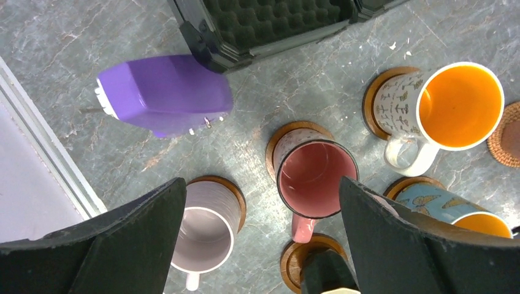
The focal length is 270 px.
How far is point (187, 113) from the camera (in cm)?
25.3
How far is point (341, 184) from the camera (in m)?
0.141
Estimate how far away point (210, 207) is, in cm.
31.8
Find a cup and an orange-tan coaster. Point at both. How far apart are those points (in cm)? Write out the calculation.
Cup: at (203, 233), depth ≈ 40.7 cm
Orange-tan coaster: at (374, 128), depth ≈ 38.4 cm
Offset across the image ≈ 30.0 cm
Depth offset = 40.7 − 38.4 = 2.3 cm
Distance = √(offset across the image² + depth offset²) = √(30.0² + 2.3²) = 30.1 cm
